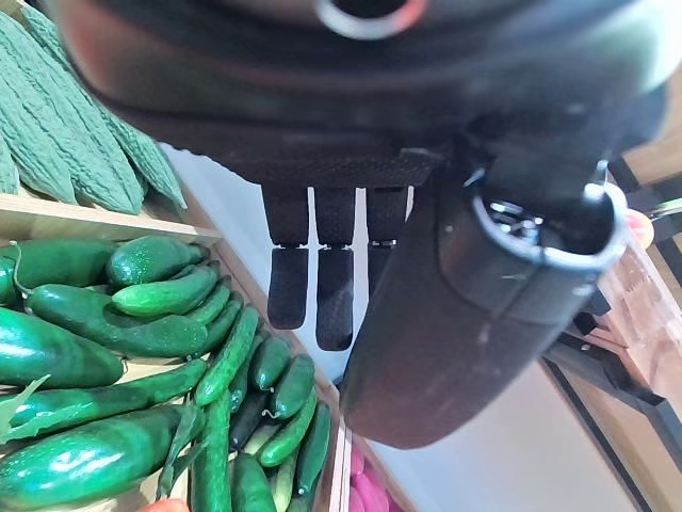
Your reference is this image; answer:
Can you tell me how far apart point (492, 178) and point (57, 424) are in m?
0.272

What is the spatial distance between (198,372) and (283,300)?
10.35 inches

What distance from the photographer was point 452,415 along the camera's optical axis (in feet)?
0.240

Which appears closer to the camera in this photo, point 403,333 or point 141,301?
point 403,333

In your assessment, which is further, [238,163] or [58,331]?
[58,331]

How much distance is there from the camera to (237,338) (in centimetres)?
41.2

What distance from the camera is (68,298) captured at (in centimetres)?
24.3

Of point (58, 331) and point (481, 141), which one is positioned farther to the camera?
point (58, 331)

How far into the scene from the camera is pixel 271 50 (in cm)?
3.9

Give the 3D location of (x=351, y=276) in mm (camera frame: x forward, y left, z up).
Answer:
(143, 4, -3)

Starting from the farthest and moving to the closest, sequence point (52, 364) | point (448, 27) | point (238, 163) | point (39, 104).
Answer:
point (39, 104), point (52, 364), point (238, 163), point (448, 27)

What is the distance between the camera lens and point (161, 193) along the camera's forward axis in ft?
1.560

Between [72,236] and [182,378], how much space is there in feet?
0.541

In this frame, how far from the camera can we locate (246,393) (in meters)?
0.406

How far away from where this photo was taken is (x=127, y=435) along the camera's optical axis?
0.219m

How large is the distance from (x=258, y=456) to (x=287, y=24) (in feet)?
1.304

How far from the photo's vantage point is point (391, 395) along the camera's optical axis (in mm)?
75

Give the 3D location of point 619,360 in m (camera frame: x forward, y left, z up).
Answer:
(0.360, -0.288, -0.098)

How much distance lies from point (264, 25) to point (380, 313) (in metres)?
0.052

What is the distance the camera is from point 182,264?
1.301 feet

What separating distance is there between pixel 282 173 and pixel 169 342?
31.4 cm

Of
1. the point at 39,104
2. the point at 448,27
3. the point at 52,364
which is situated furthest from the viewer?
the point at 39,104

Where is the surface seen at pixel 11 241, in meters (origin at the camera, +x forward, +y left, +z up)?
(0.244, 0.268, 0.023)
